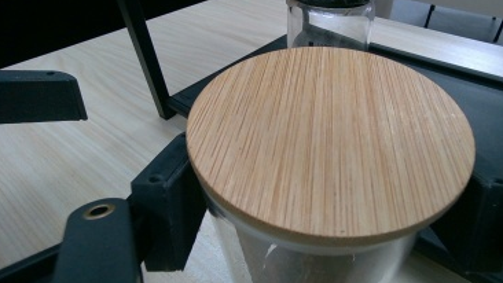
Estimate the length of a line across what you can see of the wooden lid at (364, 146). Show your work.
True size ~ 5.4 cm
Edge pixels: (188, 146), (473, 146)
Apparent size = 473 - 188 = 285 px
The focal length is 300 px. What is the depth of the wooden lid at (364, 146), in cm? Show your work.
Depth = focal length * true size / apparent size = 300 * 5.4 / 285 = 5.7 cm
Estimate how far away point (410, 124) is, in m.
0.061
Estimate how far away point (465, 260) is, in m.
0.069
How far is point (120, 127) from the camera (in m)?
0.244
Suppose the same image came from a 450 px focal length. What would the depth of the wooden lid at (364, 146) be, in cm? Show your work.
Depth = focal length * true size / apparent size = 450 * 5.4 / 285 = 8.5 cm
